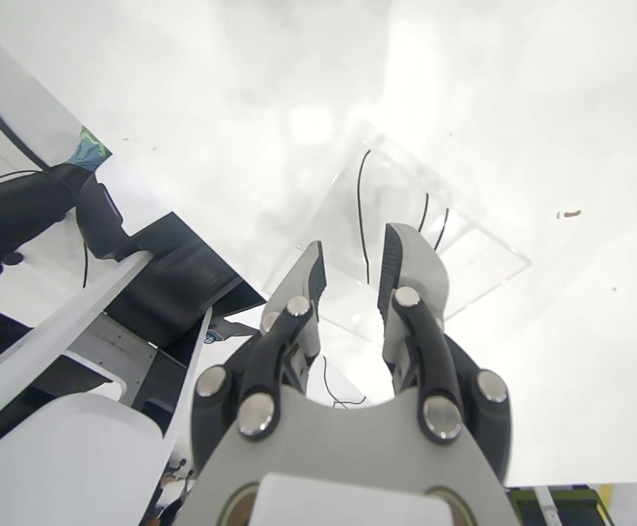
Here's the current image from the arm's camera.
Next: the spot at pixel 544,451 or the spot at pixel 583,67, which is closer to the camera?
the spot at pixel 583,67
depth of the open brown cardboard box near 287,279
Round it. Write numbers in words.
not in the image
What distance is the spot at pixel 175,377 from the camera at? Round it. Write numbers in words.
sixty-two centimetres
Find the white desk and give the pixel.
198,54
